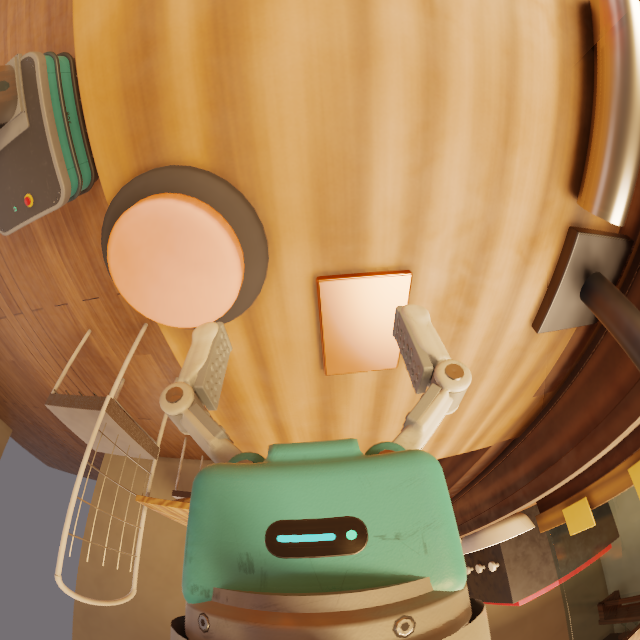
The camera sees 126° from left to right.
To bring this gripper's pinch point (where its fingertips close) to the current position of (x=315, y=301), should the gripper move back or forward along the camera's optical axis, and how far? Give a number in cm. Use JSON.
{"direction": "forward", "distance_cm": 6.7}

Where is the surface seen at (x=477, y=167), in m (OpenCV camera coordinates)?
(0.089, -0.086, 0.132)

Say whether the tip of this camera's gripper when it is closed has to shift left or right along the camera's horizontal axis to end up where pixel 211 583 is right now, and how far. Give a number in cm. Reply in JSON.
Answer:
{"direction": "left", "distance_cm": 1.6}

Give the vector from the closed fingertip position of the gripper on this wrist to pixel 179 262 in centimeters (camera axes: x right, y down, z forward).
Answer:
(-6.9, -3.2, 1.6)

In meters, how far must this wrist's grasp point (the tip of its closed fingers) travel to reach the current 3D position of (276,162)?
0.08

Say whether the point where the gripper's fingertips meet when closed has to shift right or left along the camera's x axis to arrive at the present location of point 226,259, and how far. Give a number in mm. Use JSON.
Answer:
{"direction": "left", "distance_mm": 43}

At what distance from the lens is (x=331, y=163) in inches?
5.18

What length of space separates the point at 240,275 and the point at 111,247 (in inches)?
2.99

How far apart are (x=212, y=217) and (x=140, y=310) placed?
7.7cm

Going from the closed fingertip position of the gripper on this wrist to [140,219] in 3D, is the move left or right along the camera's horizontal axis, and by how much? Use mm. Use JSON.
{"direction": "left", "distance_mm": 84}

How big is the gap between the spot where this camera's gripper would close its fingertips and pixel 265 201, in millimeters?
73

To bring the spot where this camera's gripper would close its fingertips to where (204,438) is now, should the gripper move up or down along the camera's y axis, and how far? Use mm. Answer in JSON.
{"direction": "down", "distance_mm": 32}

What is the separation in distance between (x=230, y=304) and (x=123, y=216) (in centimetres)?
7.8

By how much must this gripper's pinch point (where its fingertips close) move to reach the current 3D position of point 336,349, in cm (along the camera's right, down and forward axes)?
(1.6, 1.9, 8.8)

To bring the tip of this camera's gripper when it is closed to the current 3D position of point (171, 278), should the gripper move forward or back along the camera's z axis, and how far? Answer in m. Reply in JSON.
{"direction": "forward", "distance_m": 0.022}

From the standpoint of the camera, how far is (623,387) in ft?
0.62

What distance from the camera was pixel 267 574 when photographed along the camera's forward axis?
0.123 ft

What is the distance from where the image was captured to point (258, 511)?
0.156 ft

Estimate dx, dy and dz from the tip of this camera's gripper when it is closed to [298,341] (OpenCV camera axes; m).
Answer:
(-0.011, 0.013, 0.089)

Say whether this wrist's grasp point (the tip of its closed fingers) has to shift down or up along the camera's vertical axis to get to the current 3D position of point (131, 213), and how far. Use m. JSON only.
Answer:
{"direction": "up", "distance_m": 0.056}
